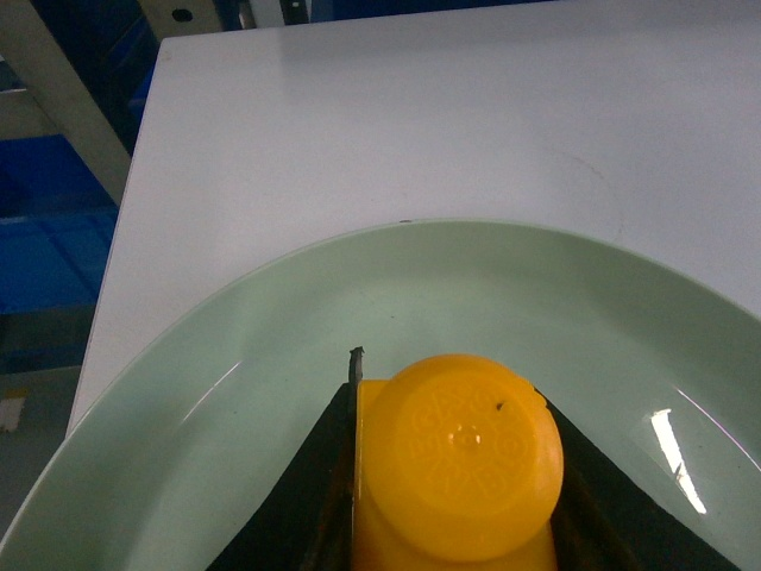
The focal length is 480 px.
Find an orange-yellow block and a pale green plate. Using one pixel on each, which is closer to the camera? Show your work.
Orange-yellow block: pixel (458, 477), depth ≈ 6.6 cm
Pale green plate: pixel (239, 358), depth ≈ 12.5 cm
Comparison: 6.6 < 12.5
Closer to the camera: orange-yellow block
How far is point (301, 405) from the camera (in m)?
0.121
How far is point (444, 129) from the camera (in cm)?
18.6
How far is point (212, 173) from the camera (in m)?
0.178
